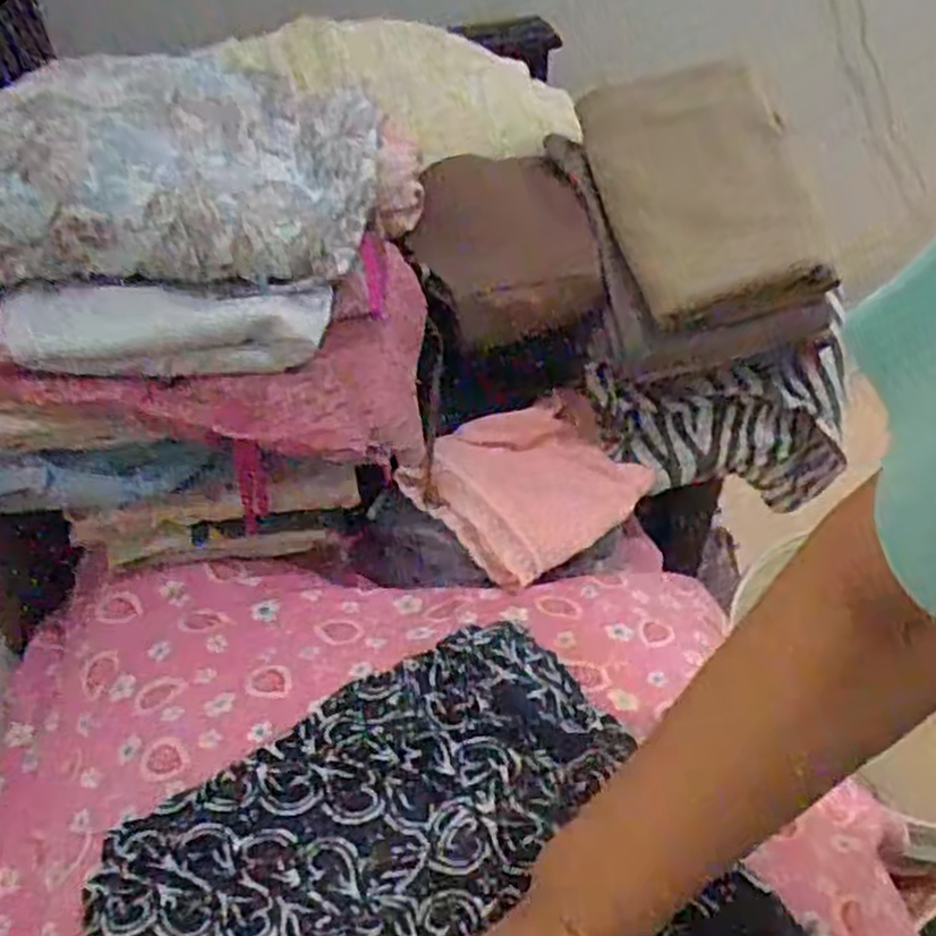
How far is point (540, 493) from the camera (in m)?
0.622
